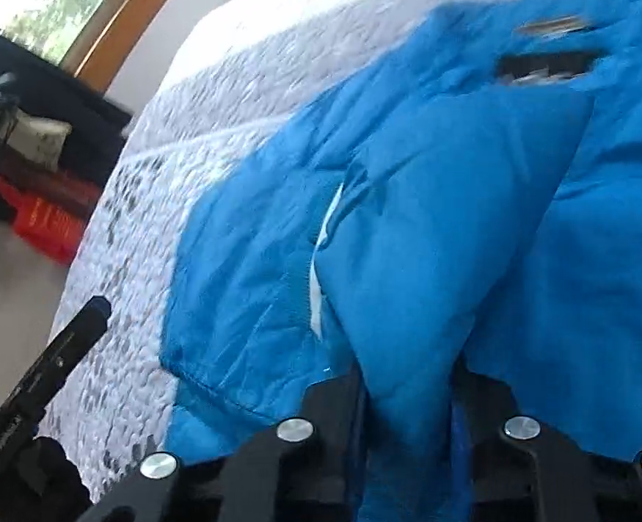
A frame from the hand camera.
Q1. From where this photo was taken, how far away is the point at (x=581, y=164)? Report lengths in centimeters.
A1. 18.4 cm

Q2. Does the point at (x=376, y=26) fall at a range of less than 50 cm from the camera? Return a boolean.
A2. true

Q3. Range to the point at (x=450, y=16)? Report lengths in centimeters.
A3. 26.6 cm

